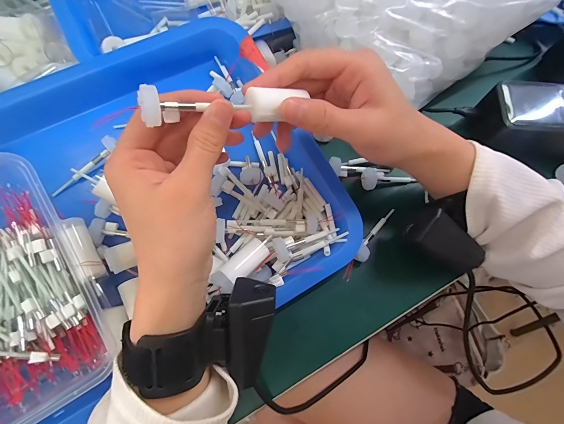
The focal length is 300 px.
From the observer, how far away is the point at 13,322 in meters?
0.195

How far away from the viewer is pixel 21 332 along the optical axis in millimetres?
195

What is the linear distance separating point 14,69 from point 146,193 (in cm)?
24.5

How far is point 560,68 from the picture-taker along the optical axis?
0.335 meters

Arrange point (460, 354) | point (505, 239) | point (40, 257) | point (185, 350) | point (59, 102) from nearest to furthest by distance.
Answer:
point (185, 350) → point (40, 257) → point (505, 239) → point (59, 102) → point (460, 354)

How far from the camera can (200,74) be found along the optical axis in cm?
31.9

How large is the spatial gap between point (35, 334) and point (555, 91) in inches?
18.35

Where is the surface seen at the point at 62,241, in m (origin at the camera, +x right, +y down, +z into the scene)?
(-0.161, 0.022, 0.218)

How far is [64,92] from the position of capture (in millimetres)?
268

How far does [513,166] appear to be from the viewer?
21.3 cm

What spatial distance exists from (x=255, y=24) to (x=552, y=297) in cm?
37.5

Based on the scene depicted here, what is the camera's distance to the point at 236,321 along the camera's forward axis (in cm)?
18.7

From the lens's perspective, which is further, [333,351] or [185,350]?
[333,351]

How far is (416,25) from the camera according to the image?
0.263 metres

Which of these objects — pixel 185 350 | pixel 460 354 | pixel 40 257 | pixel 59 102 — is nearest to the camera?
pixel 185 350

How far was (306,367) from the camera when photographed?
0.815 ft

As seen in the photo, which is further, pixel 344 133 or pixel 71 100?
pixel 71 100

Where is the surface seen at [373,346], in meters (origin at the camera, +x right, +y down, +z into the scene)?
(0.115, 0.168, 0.370)

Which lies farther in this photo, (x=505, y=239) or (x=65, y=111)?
(x=65, y=111)

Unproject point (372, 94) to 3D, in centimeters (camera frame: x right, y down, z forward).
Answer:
(5.8, -7.5, 18.9)

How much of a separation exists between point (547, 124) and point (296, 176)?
0.751 feet

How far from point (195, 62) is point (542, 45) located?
40.7 cm

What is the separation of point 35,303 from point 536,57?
1.793 ft
